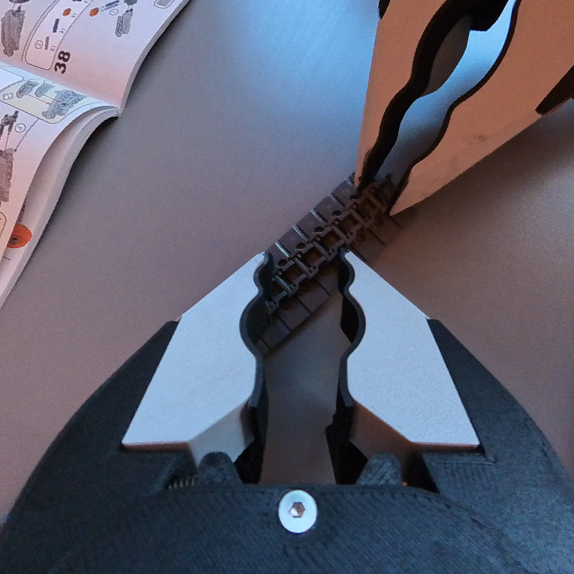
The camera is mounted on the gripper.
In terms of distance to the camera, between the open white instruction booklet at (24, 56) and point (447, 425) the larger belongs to the open white instruction booklet at (24, 56).
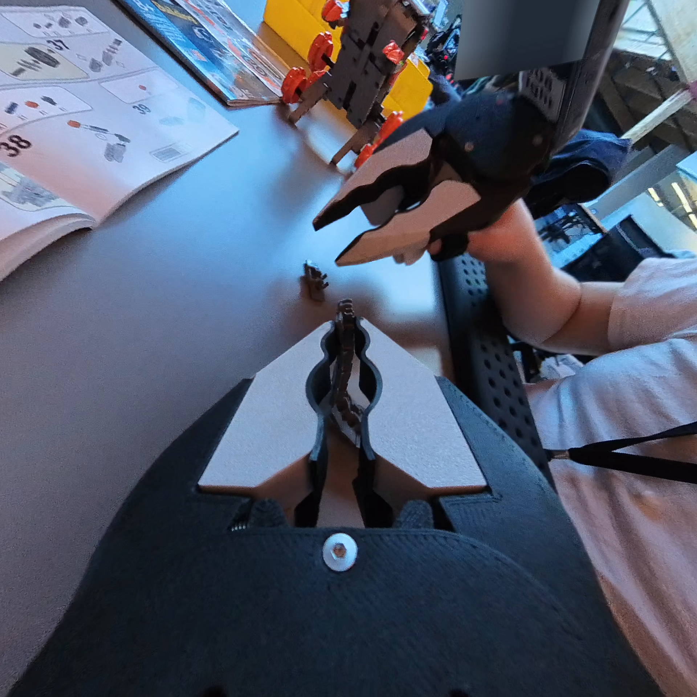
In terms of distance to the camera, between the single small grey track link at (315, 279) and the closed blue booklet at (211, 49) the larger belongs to the closed blue booklet.
